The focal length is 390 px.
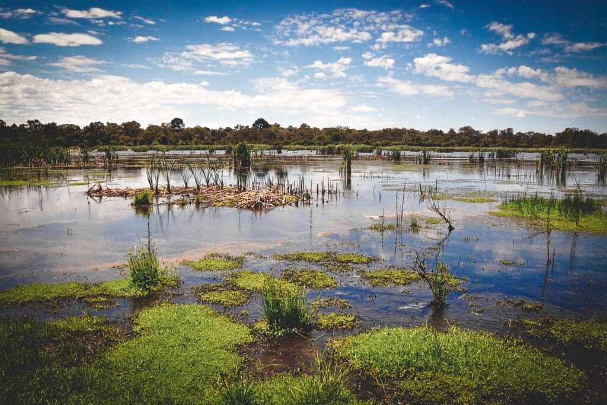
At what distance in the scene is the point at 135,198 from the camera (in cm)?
2078

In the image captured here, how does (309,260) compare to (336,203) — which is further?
(336,203)

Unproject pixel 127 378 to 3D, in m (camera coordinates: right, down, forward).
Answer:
(-2.60, 2.60, 5.75)

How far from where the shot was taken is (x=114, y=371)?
5914mm

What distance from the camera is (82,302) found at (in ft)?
28.6

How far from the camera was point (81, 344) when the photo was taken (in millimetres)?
6770

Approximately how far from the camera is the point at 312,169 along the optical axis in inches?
1766

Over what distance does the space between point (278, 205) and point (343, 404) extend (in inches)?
625

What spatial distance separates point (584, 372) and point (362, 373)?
342cm

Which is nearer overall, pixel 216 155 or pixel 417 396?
pixel 417 396

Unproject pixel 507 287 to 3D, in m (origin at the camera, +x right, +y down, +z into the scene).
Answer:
(5.07, 2.12, 9.66)

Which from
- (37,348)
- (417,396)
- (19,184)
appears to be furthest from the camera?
(19,184)

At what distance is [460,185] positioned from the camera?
29828 mm

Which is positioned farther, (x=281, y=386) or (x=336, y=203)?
(x=336, y=203)

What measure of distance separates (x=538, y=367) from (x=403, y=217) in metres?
11.8

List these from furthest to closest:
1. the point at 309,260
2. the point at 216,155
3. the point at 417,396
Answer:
the point at 216,155, the point at 309,260, the point at 417,396

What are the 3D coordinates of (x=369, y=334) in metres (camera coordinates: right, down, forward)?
(1.20, 2.39, 7.05)

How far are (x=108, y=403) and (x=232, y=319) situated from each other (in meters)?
2.88

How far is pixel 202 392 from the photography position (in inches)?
219

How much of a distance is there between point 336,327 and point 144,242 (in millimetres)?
8794

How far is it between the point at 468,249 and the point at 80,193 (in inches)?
913

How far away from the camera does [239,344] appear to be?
689 cm

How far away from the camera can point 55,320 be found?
781 centimetres
